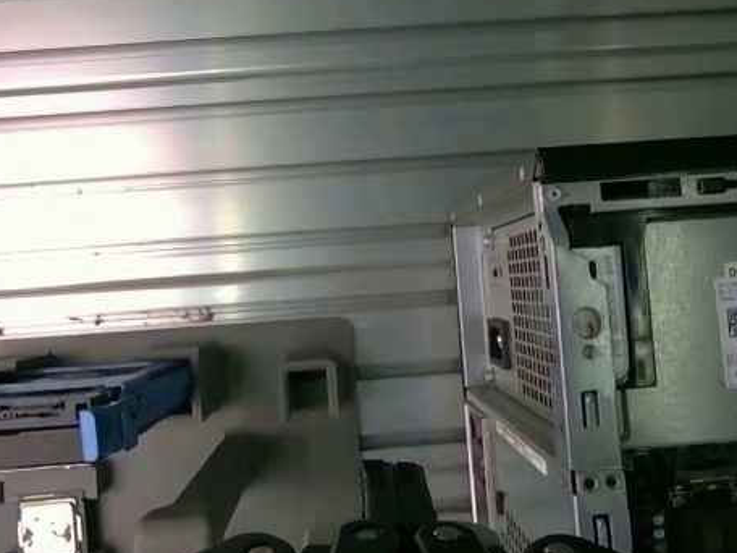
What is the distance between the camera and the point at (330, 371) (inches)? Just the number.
12.9

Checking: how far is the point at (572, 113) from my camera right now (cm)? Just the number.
38.0

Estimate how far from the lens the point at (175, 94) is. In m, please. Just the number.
0.370

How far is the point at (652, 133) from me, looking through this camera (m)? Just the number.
0.382

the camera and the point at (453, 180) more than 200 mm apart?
Yep.

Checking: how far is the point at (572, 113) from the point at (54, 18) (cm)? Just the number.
31.5

